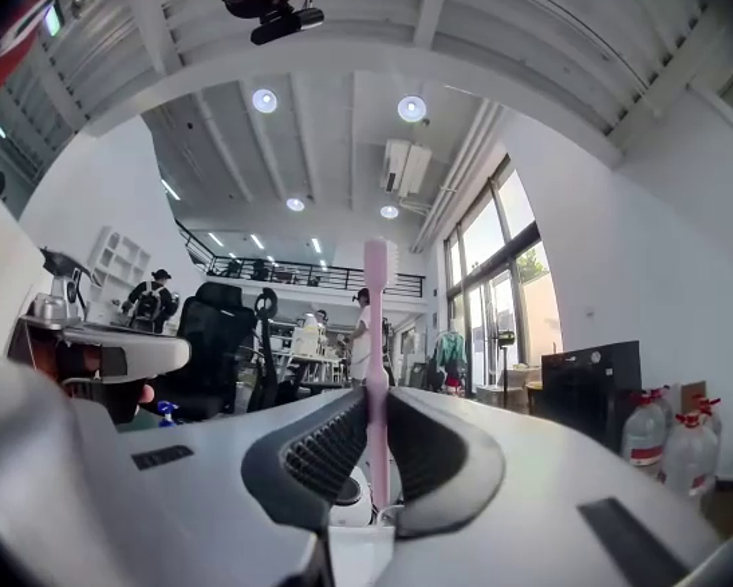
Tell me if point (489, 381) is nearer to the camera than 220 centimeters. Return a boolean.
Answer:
false
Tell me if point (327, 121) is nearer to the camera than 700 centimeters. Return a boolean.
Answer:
true
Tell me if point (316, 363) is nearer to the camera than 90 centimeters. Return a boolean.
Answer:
false
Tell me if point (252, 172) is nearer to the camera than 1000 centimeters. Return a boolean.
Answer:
true
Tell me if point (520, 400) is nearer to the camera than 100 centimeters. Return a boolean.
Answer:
false
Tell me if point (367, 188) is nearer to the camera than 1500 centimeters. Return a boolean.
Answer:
true
